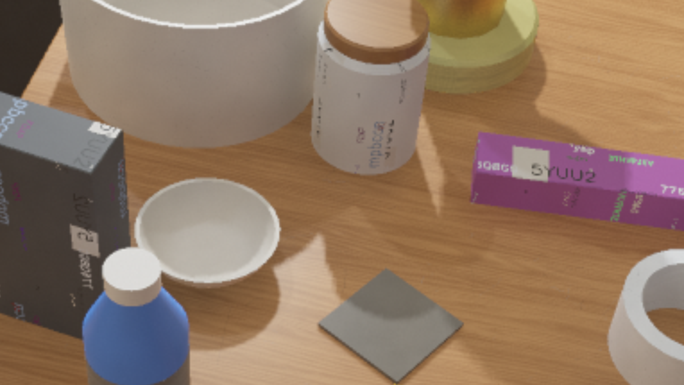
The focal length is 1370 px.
**The spot at pixel [403, 17] or the box at pixel [34, 205], farther from camera? Reply in plain English.**
I think the spot at pixel [403, 17].

**Ranking the spot at pixel [668, 124] and the bottle at pixel [138, 369] by distance from the camera, which comes out farther? Reply in plain English.**
The spot at pixel [668, 124].

**Between the spot at pixel [22, 63] and the spot at pixel [523, 219], what's closest to the camera? Reply in plain English.**
The spot at pixel [523, 219], by the look of it.

**How far into the scene is the spot at pixel [649, 355], counting from the camera? Reply in plain English.**
Somewhere near 87.8 centimetres.

**Is the spot at pixel [181, 201] more distant from the camera than 50 centimetres?**
Yes.

